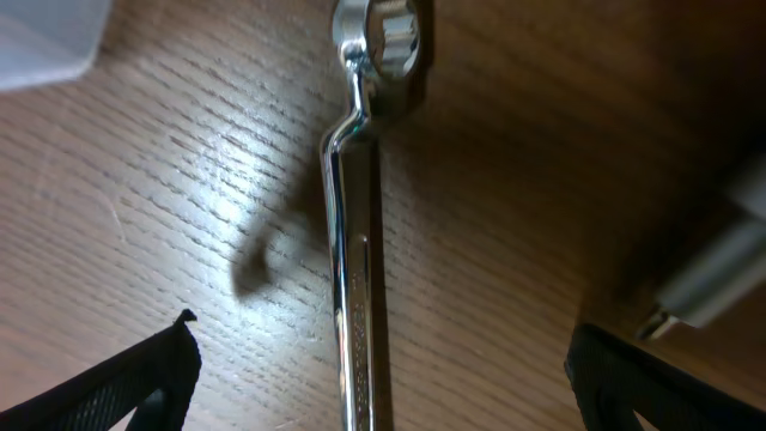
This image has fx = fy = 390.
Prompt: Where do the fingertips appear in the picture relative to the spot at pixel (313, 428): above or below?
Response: above

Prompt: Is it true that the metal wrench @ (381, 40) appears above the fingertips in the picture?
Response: yes

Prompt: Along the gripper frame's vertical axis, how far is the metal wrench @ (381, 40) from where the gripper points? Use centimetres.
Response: up: 7.1 cm

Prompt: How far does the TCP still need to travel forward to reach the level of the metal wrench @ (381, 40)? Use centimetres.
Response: about 1.4 cm

